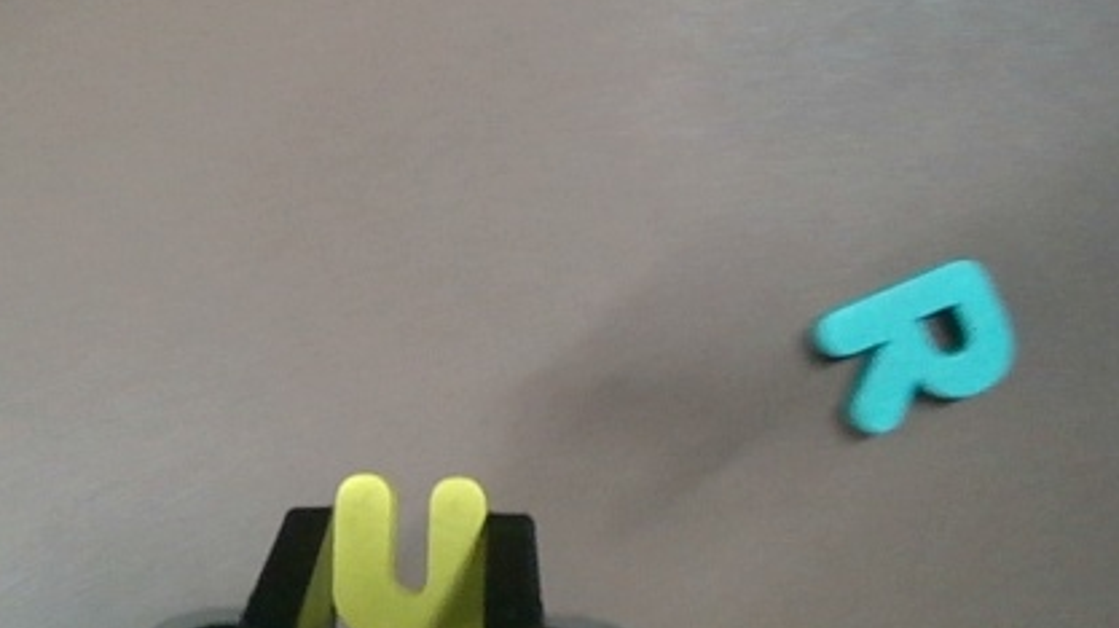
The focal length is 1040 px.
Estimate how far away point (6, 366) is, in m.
0.23
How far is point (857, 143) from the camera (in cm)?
21.4
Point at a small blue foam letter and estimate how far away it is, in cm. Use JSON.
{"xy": [884, 326], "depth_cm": 20.6}
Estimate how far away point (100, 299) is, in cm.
22.9
